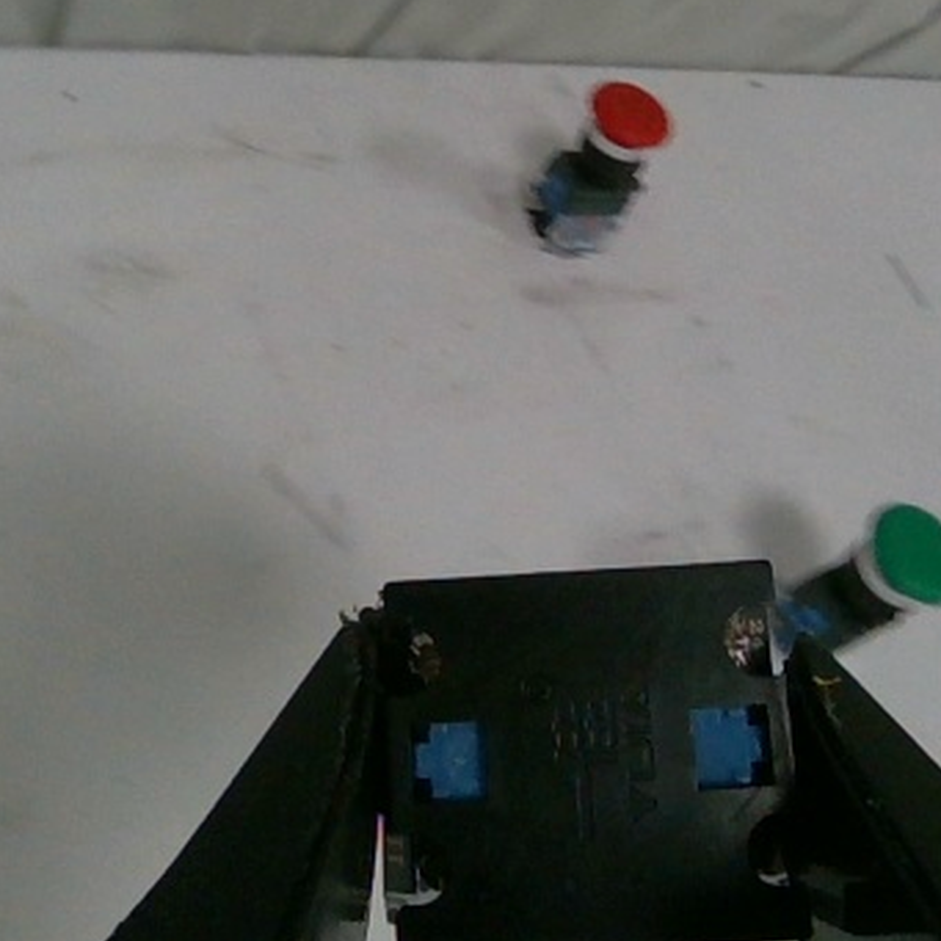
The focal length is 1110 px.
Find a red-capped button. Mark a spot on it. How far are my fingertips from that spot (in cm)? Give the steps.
Where the fingertips would meet: at (562, 628), depth ≈ 10.2 cm
Red-capped button: at (633, 120), depth ≈ 46.3 cm
Ahead = object depth − fingertip depth = 46.3 − 10.2 = 36.1 cm
Right of the fingertips ≈ 6.2 cm
Down from the fingertips ≈ -13.8 cm
Total distance = √(ahead² + right² + down²) = √(36.1² + 6.2² + (-13.8)²) = 39.1 cm
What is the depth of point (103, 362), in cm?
39.1
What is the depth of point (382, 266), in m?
0.466
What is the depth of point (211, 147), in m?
0.470
